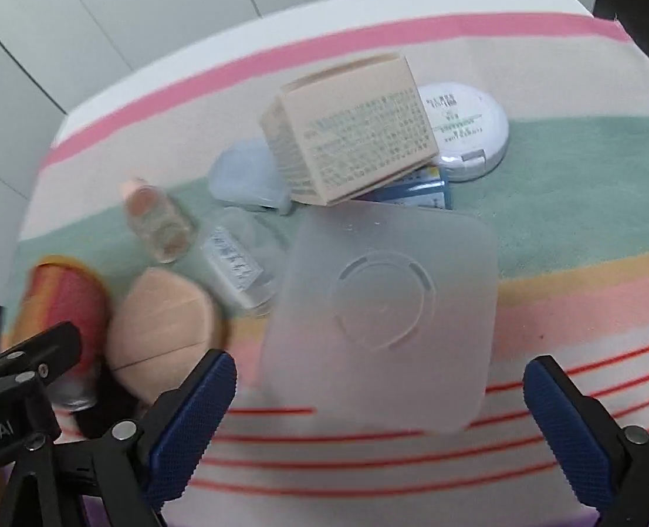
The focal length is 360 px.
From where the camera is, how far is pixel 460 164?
0.488ft

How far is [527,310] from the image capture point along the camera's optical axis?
0.132 m

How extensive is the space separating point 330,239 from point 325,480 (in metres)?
0.108

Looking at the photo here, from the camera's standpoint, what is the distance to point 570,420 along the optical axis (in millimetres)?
71

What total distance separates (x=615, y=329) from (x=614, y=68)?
0.181 m

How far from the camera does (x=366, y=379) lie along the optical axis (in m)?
0.142

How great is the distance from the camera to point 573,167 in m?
0.146

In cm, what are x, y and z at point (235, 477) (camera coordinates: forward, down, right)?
(14.2, 9.7, -4.4)

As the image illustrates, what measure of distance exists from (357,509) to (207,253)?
13.2 centimetres

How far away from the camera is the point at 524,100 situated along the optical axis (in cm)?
16.7

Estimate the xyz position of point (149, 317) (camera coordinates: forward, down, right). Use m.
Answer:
(0.164, 0.026, -0.088)

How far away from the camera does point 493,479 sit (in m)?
0.113

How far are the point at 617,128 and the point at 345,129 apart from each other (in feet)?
0.531

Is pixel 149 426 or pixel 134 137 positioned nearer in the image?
pixel 149 426

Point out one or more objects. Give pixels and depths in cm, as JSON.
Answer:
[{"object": "white round compact", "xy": [466, 128], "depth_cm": 15.2}, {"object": "beige carton", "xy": [354, 137], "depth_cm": 11.8}, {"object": "frosted square lid", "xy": [381, 307], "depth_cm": 15.1}]

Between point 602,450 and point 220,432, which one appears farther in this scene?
point 220,432

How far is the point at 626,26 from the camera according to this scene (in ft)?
2.217

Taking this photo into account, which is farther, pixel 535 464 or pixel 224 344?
pixel 224 344
